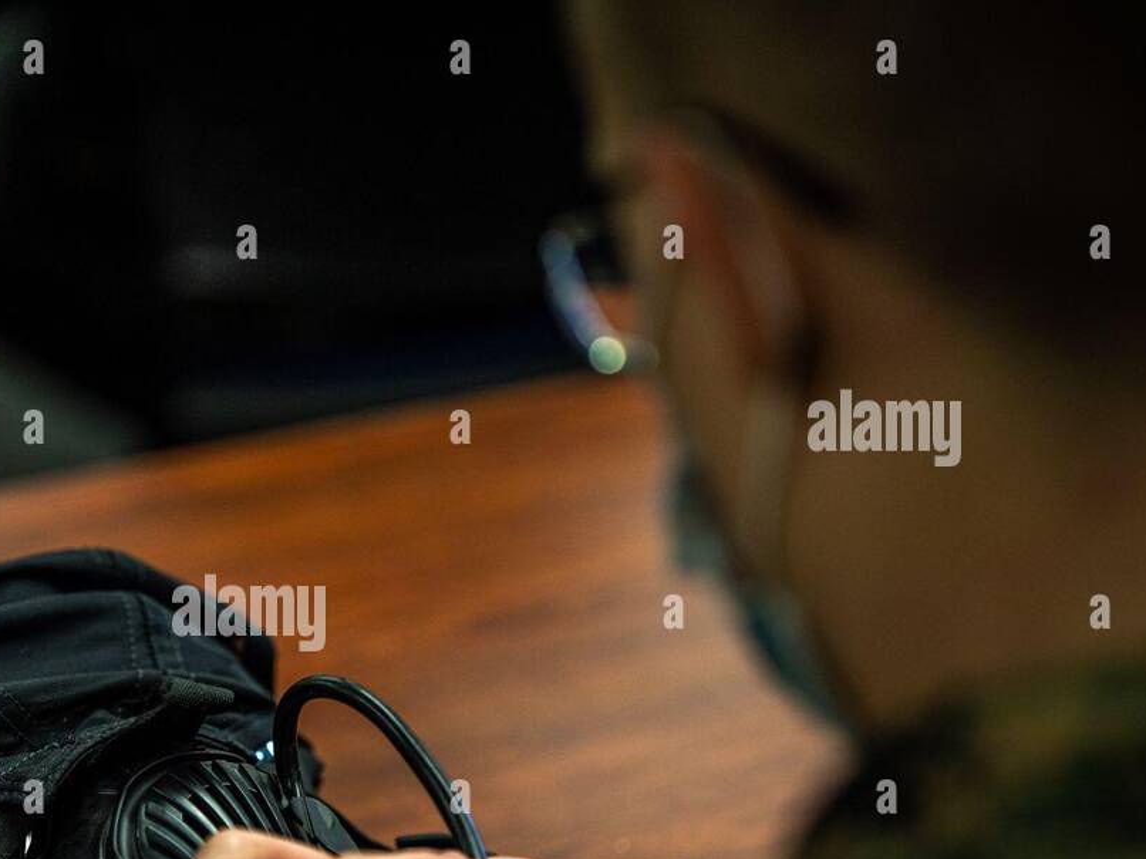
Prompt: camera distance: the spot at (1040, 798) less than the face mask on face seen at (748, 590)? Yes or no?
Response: yes

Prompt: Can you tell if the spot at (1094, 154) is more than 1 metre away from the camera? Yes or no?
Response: no

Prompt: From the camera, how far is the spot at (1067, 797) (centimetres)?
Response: 66.3 centimetres

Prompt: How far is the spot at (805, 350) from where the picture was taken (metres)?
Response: 0.737 metres

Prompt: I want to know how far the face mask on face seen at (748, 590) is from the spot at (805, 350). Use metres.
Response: 0.112 metres

